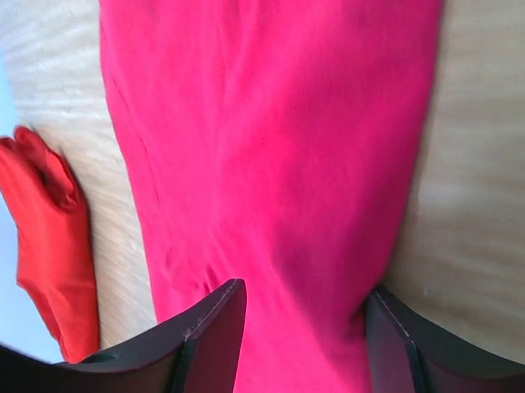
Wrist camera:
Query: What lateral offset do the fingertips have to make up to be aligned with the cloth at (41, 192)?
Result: Something like 10.3 inches left.
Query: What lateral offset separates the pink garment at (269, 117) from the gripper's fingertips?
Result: Looks like 0.5 inches left.
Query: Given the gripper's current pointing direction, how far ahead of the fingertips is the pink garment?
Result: Something like 1.7 inches.
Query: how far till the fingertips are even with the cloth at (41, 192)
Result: Close to 7.8 inches.
